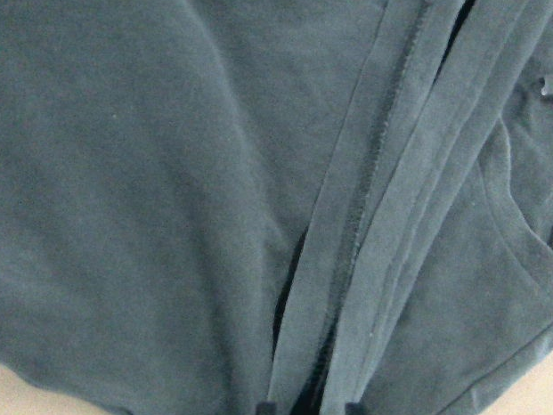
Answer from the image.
Q: The spot at pixel (343, 17) is how far from the camera?
[A] 18.8 cm
[B] 52.5 cm
[C] 31.4 cm
A: [A]
Q: The spot at pixel (420, 200) is how far from the camera?
[A] 35.6 cm
[B] 17.8 cm
A: [B]
Q: The spot at pixel (429, 298) is how far from the camera?
[A] 18.8 cm
[B] 10.0 cm
[C] 5.4 cm
[D] 35.1 cm
A: [A]
Q: The spot at pixel (76, 279) is how far from the camera?
[A] 15.5 cm
[B] 8.3 cm
A: [A]
Q: The spot at pixel (231, 91) is how far from the camera?
[A] 9.0 cm
[B] 17.4 cm
A: [B]
Q: The spot at pixel (483, 199) is how far from the camera?
[A] 10.9 cm
[B] 19.6 cm
[C] 6.1 cm
[D] 3.4 cm
A: [B]
Q: Depth reading at the spot at pixel (462, 349)?
[A] 4.8 cm
[B] 18.5 cm
[C] 7.5 cm
[D] 11.8 cm
A: [B]
Q: How far is the spot at pixel (429, 298) located from the spot at pixel (76, 279)?
[A] 22.6 cm
[B] 14.9 cm
A: [B]
